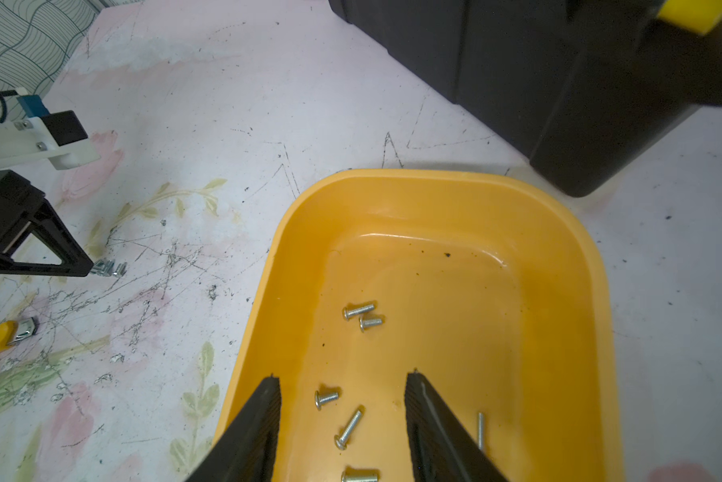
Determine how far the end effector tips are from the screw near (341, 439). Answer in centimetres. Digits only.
10.4
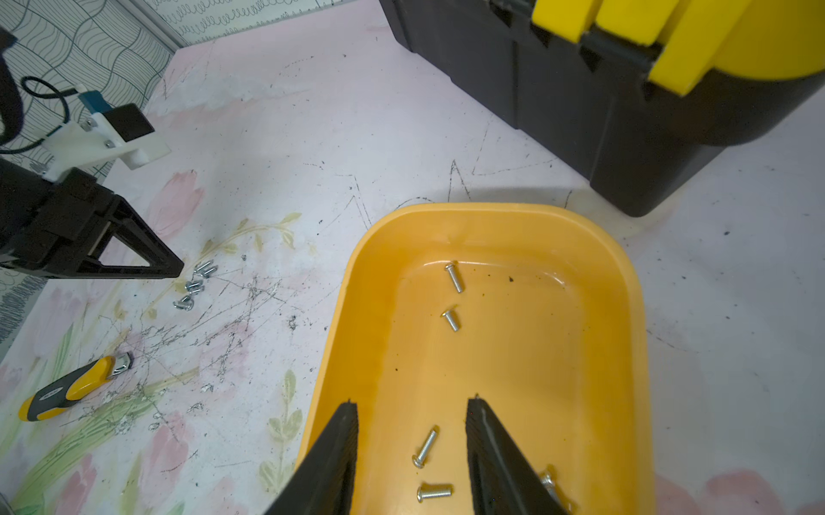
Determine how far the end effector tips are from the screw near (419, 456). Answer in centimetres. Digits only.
12.9
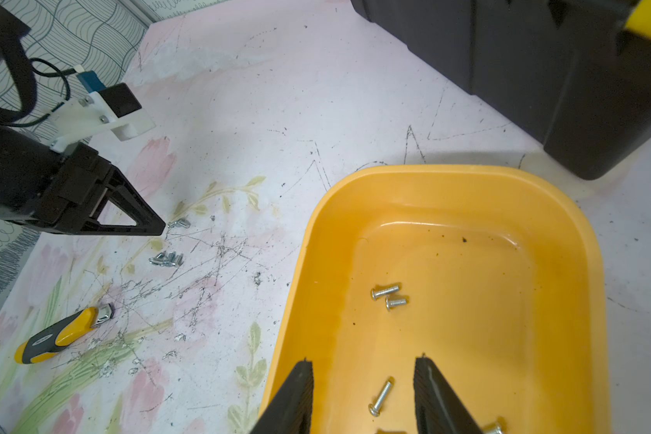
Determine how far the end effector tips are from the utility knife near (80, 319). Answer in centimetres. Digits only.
43.6
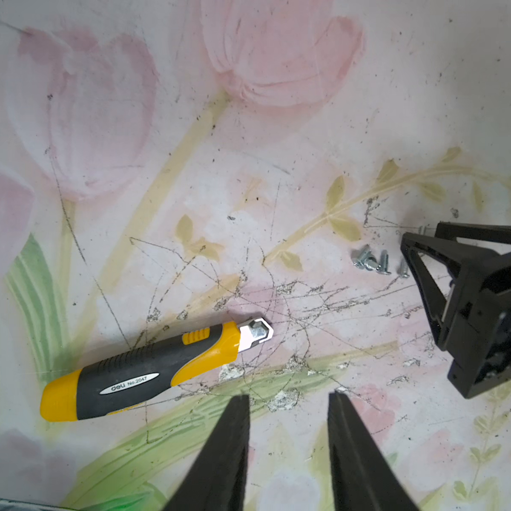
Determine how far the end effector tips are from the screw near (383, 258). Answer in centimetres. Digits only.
16.7
